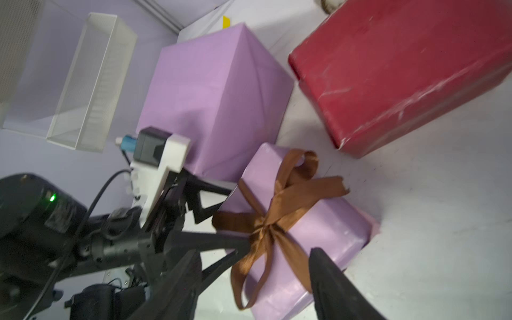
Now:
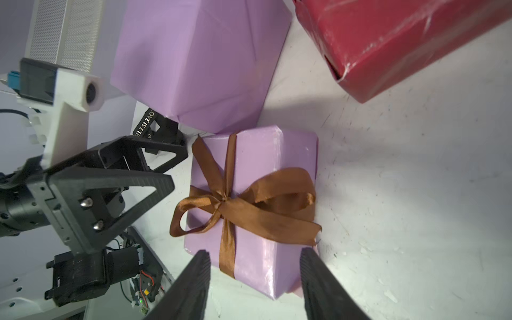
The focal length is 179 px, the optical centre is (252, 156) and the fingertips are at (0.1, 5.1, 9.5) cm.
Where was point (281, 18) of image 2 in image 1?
[285, 85]
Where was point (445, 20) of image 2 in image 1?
[413, 112]
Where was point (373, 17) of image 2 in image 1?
[360, 106]
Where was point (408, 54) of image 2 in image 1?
[390, 130]
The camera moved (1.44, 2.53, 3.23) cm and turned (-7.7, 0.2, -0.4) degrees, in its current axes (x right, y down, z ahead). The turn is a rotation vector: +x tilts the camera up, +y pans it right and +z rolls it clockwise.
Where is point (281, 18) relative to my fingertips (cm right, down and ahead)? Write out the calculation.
Match in image 1: (285, 85)
Lens distortion: small, but non-square pixels can throw off triangulation
Depth by eye ≈ 22.7 cm
Right of the camera ≈ 3.7 cm
Down from the camera ≈ -16.3 cm
Offset = (right, down, depth) - fingertips = (3.7, -16.3, 22.7) - (0.1, 5.1, 9.5) = (3.6, -21.4, 13.2) cm
Between the fingers? no
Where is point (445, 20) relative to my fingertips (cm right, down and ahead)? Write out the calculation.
Match in image 1: (413, 112)
Lens distortion: small
Corrected for the turn = (413, 112) rotated by (7.7, -0.2, 0.4) degrees = (419, 87)
Disparity in y = 87 - 20 = 67 px
Pixels from centre = 87 - 156 = -69 px
Depth = (focal length × move down - pixels from centre × move ahead) / disparity = (179 × 2.53 - (-69) × 3.23) / 67 = (452.87 - (-222.87)) / 67 = 675.74 / 67 = 10.1 cm
Right of the camera ≈ 10.9 cm
Down from the camera ≈ -7.2 cm
Offset = (right, down, depth) - fingertips = (10.9, -7.2, 10.1) - (0.1, 5.1, 9.5) = (10.8, -12.3, 0.6) cm
Between the fingers? no
